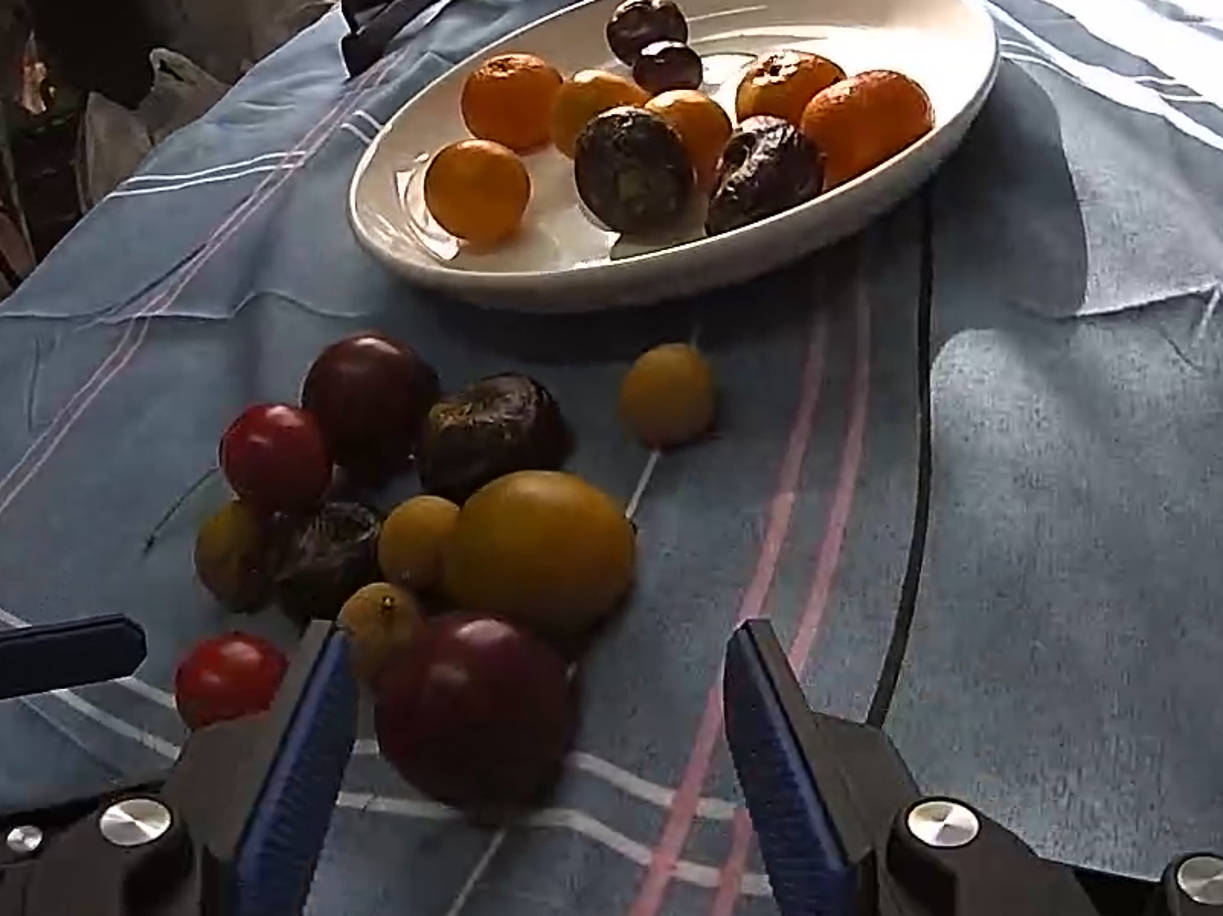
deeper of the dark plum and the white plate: the white plate
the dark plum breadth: 3.8 cm
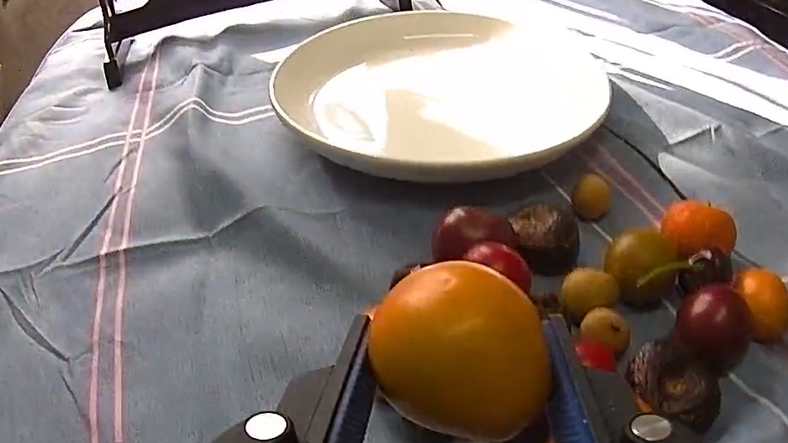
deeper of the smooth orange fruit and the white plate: the white plate
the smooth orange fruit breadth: 3.6 cm
